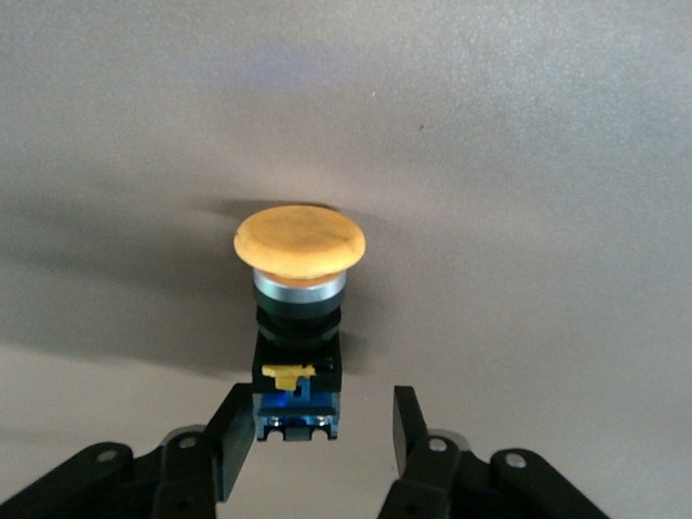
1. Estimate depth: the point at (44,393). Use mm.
About 169 mm from the camera.
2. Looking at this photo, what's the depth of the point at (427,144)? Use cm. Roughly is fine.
The depth is 13 cm.
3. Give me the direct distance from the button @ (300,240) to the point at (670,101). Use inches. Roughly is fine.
Approximately 5 in.
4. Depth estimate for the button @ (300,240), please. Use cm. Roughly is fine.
The camera is 12 cm from the button @ (300,240).
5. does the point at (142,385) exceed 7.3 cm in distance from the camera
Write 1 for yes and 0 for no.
1
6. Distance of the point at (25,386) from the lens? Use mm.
Estimated at 167 mm.
